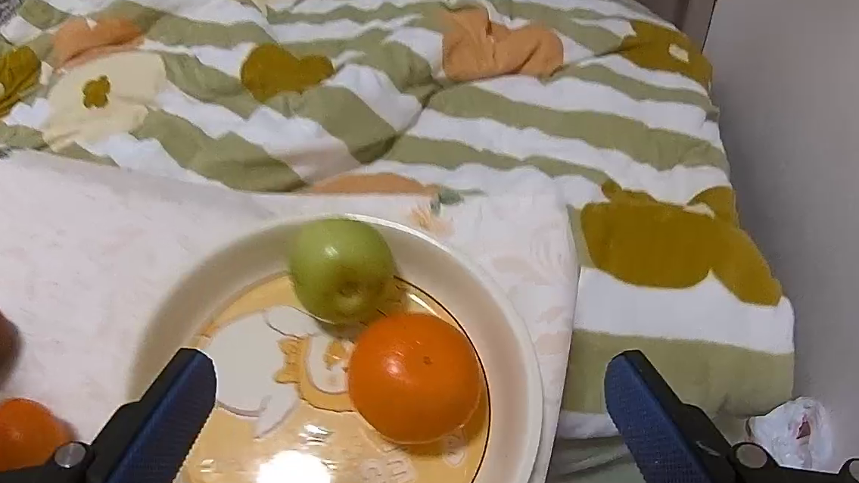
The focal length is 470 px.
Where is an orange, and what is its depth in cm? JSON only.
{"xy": [412, 371], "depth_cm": 18.1}
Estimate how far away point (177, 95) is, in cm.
68.5
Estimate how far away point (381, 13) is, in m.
0.834
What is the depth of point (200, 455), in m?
0.195
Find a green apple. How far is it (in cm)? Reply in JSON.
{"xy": [340, 262], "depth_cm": 21.5}
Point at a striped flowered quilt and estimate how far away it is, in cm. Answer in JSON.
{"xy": [311, 60], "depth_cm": 69.6}
